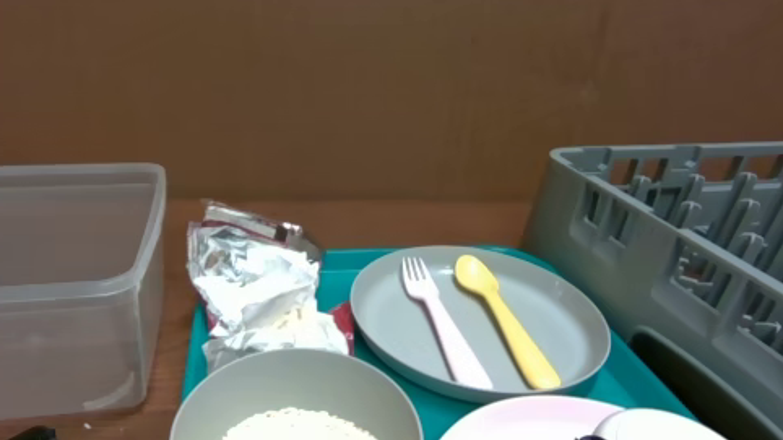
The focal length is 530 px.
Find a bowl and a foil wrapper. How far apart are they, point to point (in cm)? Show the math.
Bowl: pixel (288, 379), depth ≈ 30.3 cm
Foil wrapper: pixel (255, 257), depth ≈ 38.8 cm
Difference in the image plane ≈ 7.7 cm
Depth difference = 38.8 − 30.3 = 8.5 cm
Distance = √(difference in the image plane² + depth difference²) = √(7.7² + 8.5²) = 11.5 cm
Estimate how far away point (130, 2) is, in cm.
52.1
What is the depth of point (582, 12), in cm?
54.2
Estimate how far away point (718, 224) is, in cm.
51.7
